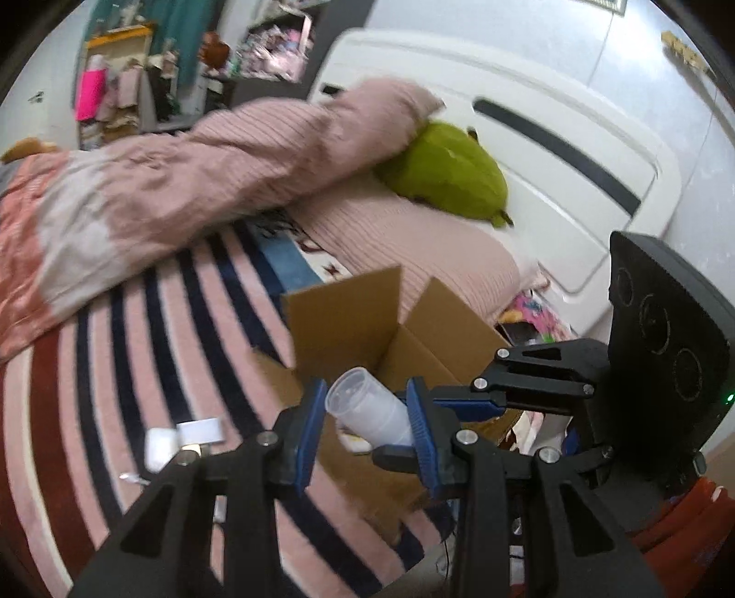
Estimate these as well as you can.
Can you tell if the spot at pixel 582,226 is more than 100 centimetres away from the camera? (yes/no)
No.
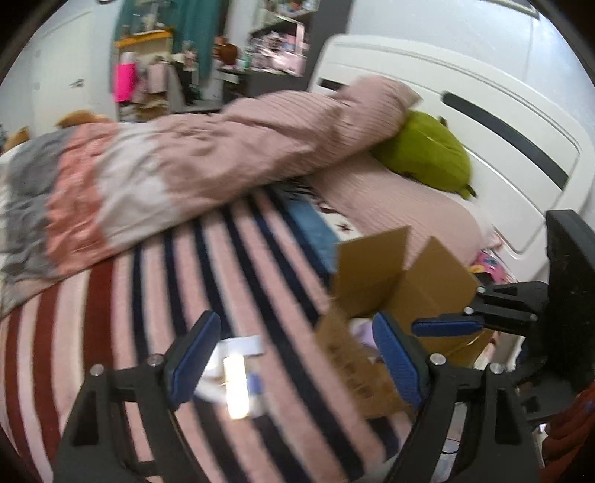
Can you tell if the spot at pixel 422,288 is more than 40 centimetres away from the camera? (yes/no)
No.
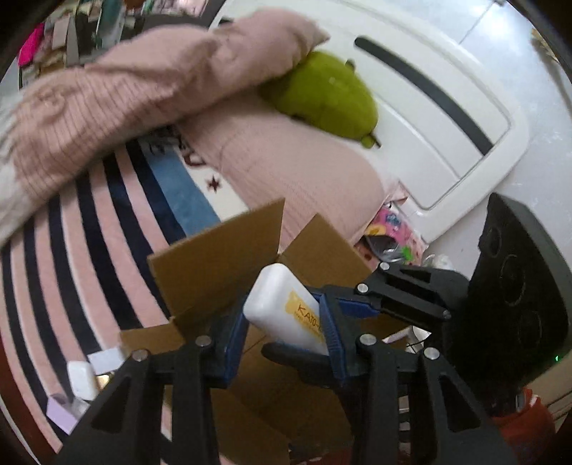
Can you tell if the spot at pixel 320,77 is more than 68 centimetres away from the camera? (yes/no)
No.
